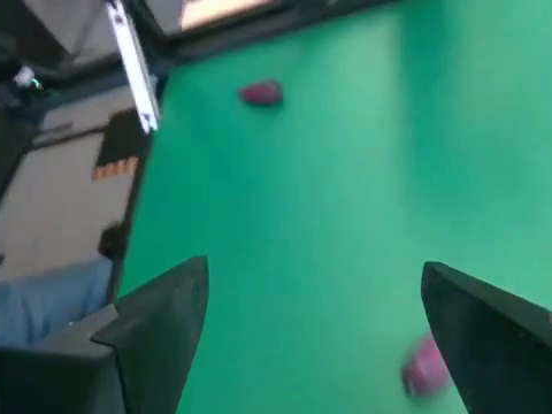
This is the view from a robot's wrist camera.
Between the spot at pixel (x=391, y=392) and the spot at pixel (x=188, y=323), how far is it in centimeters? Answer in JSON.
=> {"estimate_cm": 19.1}
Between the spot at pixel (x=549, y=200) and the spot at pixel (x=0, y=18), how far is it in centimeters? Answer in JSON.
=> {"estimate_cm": 71.7}
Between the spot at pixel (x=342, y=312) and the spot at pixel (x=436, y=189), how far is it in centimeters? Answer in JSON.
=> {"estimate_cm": 12.6}
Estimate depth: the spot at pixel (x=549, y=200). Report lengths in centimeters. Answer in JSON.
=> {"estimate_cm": 26.4}
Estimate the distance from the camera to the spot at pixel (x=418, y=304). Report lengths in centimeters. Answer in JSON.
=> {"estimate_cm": 25.4}
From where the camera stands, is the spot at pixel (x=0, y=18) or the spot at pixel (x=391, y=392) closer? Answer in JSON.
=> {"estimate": "spot at pixel (x=391, y=392)"}
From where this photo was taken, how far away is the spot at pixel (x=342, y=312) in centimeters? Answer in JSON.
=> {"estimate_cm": 26.7}
